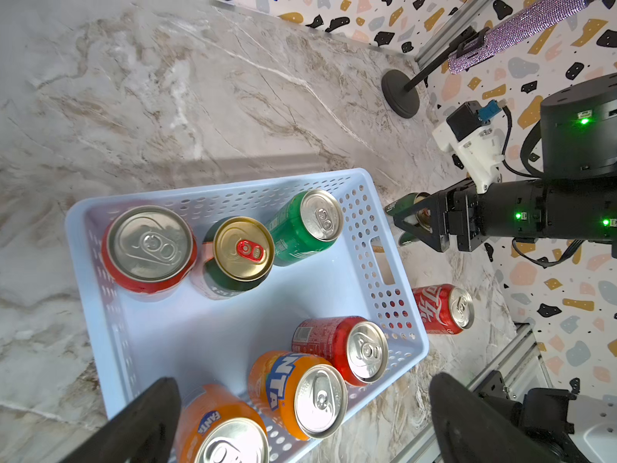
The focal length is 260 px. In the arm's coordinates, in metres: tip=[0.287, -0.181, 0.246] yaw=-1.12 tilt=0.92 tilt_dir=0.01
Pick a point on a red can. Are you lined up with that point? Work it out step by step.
Red can: at (443, 301)
Going straight down, the gripper lands at: (199, 355)
Error right in the picture: about 0.284 m
Error up in the picture: about 0.059 m
Picture right, in the arm's axes = (cos(yaw), sin(yaw)) = (cos(-1.12), sin(-1.12)) = (0.436, -0.900)
Picture up, in the arm's axes = (-sin(yaw), cos(yaw)) = (0.900, 0.436)
Move = error right * picture right + error up * picture up = 0.284 * (0.436, -0.900) + 0.059 * (0.900, 0.436) = (0.177, -0.230) m
Target = tip + move = (0.287, -0.181) + (0.177, -0.230) = (0.464, -0.411) m
Distance to move = sqrt(0.177^2 + (-0.230)^2) = 0.290 m
Lined up (within 0.02 m)? 0.290 >= 0.02, so no
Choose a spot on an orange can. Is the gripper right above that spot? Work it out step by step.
Orange can: at (296, 386)
Going straight down, the gripper lands at: (199, 355)
Error right in the picture: about 0.061 m
Error up in the picture: about -0.019 m
Picture right, in the arm's axes = (cos(yaw), sin(yaw)) = (cos(-1.12), sin(-1.12)) = (0.436, -0.900)
Picture up, in the arm's axes = (-sin(yaw), cos(yaw)) = (0.900, 0.436)
Move = error right * picture right + error up * picture up = 0.061 * (0.436, -0.900) + (-0.019) * (0.900, 0.436) = (0.009, -0.063) m
Target = tip + move = (0.287, -0.181) + (0.009, -0.063) = (0.296, -0.244) m
Distance to move = sqrt(0.009^2 + (-0.063)^2) = 0.064 m
Lined up (within 0.02 m)? 0.064 >= 0.02, so no
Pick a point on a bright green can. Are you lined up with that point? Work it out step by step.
Bright green can: at (306, 225)
Going straight down, the gripper lands at: (199, 355)
Error right in the picture: about 0.068 m
Error up in the picture: about 0.115 m
Picture right, in the arm's axes = (cos(yaw), sin(yaw)) = (cos(-1.12), sin(-1.12)) = (0.436, -0.900)
Picture up, in the arm's axes = (-sin(yaw), cos(yaw)) = (0.900, 0.436)
Move = error right * picture right + error up * picture up = 0.068 * (0.436, -0.900) + 0.115 * (0.900, 0.436) = (0.133, -0.011) m
Target = tip + move = (0.287, -0.181) + (0.133, -0.011) = (0.420, -0.192) m
Distance to move = sqrt(0.133^2 + (-0.011)^2) = 0.133 m
Lined up (within 0.02 m)? 0.133 >= 0.02, so no
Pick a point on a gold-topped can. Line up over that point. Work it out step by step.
Gold-topped can: at (235, 266)
Going straight down, the gripper lands at: (199, 355)
Error right in the picture: about 0.001 m
Error up in the picture: about 0.068 m
Picture right, in the arm's axes = (cos(yaw), sin(yaw)) = (cos(-1.12), sin(-1.12)) = (0.436, -0.900)
Picture up, in the arm's axes = (-sin(yaw), cos(yaw)) = (0.900, 0.436)
Move = error right * picture right + error up * picture up = 0.001 * (0.436, -0.900) + 0.068 * (0.900, 0.436) = (0.062, 0.029) m
Target = tip + move = (0.287, -0.181) + (0.062, 0.029) = (0.349, -0.152) m
Distance to move = sqrt(0.062^2 + 0.029^2) = 0.068 m
Lined up to begin with (within 0.02 m)? 0.068 >= 0.02, so no
